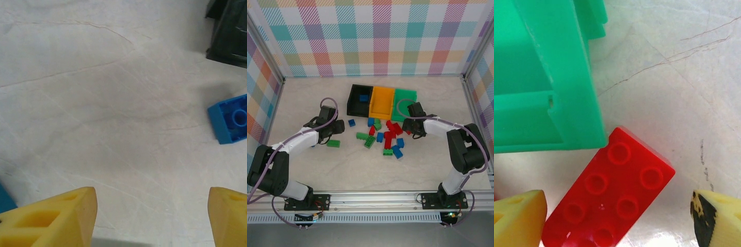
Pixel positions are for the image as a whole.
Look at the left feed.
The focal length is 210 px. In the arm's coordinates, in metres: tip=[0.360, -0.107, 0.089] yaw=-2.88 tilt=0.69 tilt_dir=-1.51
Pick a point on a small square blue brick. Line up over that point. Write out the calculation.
Small square blue brick: at (237, 118)
Where the gripper would land: (137, 185)
Gap right in the image ≈ 0.076 m
Gap up in the image ≈ 0.050 m
Image right, in the arm's axes = (cos(yaw), sin(yaw)) = (cos(-2.88), sin(-2.88)) = (-0.966, -0.259)
Image up, in the arm's axes = (-sin(yaw), cos(yaw)) = (0.259, -0.966)
Move = gap right * image right + gap up * image up = 0.076 * (-0.966, -0.259) + 0.050 * (0.259, -0.966) = (-0.060, -0.068) m
Goal = tip + move = (0.360, -0.107) + (-0.060, -0.068) = (0.300, -0.175) m
Distance to move = sqrt((-0.060)^2 + (-0.068)^2) = 0.091 m
Lined up to begin with (within 0.02 m)? 0.091 >= 0.02, so no
